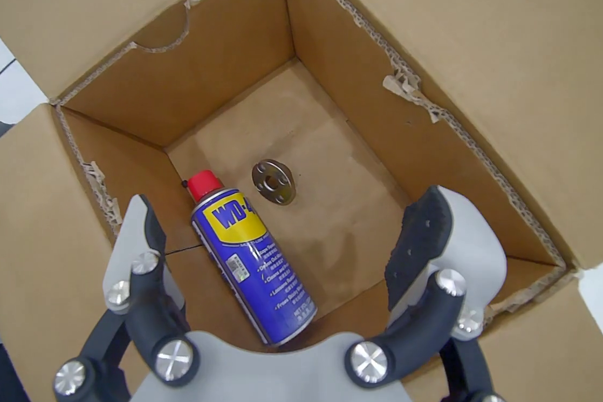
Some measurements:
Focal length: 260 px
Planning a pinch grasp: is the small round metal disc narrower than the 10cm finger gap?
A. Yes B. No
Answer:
A
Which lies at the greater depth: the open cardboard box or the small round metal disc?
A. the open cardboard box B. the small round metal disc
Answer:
B
